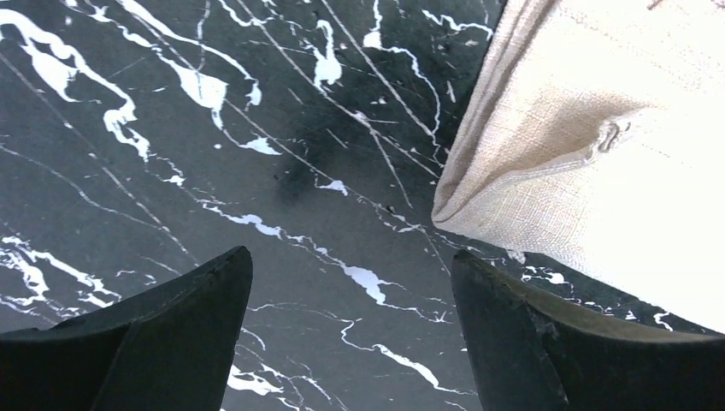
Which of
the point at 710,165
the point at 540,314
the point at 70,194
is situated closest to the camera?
the point at 540,314

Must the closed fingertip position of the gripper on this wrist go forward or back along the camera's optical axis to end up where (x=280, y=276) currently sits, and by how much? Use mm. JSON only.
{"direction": "forward", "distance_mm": 35}

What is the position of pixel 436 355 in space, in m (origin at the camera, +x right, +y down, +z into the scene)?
(0.044, 0.080, 0.201)

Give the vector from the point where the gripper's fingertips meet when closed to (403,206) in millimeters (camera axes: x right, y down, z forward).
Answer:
(22, -19, 4)

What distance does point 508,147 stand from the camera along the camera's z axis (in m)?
0.131

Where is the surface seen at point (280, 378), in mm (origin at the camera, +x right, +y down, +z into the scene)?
(-47, 107, 233)

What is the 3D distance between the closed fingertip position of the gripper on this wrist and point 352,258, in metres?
0.023

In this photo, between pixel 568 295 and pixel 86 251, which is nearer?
pixel 568 295

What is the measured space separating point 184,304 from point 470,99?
10.8cm

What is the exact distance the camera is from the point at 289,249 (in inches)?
6.86

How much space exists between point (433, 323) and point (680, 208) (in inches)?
4.44

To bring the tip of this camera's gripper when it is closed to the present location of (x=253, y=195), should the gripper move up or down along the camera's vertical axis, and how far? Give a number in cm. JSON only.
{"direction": "up", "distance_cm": 2.3}

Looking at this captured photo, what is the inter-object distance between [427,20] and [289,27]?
0.045m

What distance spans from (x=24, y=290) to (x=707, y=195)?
343 mm

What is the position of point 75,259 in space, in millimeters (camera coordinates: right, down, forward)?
(-153, 28, 199)

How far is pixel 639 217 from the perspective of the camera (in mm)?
138

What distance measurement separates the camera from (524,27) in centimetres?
11.2

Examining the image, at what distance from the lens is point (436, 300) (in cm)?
17.9

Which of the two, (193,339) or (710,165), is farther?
(710,165)

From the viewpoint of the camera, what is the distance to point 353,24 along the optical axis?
0.119 m

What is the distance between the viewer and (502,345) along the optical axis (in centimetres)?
9.9

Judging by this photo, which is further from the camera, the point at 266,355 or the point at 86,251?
the point at 266,355

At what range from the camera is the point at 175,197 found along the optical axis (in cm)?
16.7

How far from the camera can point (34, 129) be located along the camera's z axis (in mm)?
158

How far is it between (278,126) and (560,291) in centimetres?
14.2

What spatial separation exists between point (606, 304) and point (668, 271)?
29 millimetres

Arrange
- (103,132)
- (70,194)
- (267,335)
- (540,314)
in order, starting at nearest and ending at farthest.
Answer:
(540,314) < (103,132) < (70,194) < (267,335)
